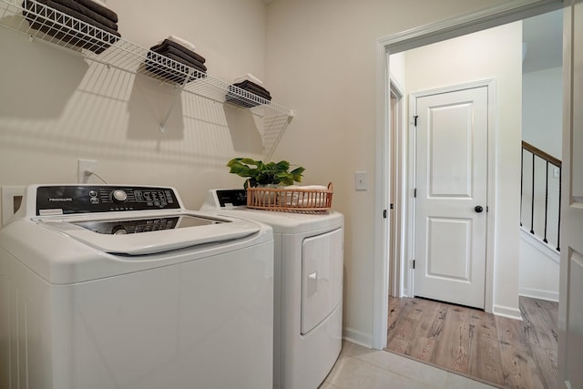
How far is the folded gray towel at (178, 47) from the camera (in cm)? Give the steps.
Edge pixels: (150, 47), (205, 60)
Real span ≈ 28.2 cm
Span in pixels = sqrt((205 - 150)^2 + (60 - 47)^2) = 57 px
Focal length ≈ 270 px
Distance = focal length * real span / span in pixels = 270 * 28.2 / 57 = 133.6 cm
